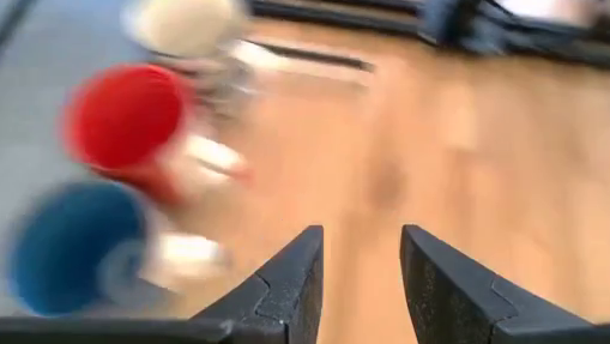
depth of the red mug located at (127, 114)
[inches] -> 11.6
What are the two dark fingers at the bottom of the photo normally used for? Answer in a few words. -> Gripping and holding objects.
Range to the point located at (187, 18) in inches? -> 11.8
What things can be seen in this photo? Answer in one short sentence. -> A red cup, a blue cup, a pale round object, a wooden surface and two dark gripper fingers are in view.
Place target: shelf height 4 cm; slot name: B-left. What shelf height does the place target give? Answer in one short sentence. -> The shelf height given is 4 cm.
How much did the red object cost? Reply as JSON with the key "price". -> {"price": "can't tell from the photo"}
